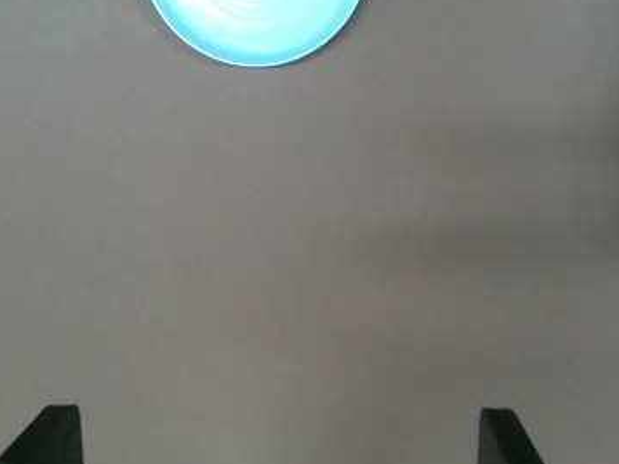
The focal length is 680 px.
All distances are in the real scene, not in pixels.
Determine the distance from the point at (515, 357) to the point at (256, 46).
0.368 meters

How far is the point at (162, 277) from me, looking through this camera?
0.618 meters

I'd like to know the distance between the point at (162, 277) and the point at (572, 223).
0.372 meters

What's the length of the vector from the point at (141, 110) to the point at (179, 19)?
0.085 meters

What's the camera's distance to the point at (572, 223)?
0.596 meters

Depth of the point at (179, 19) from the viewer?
0.548 meters

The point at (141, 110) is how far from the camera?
0.579 meters

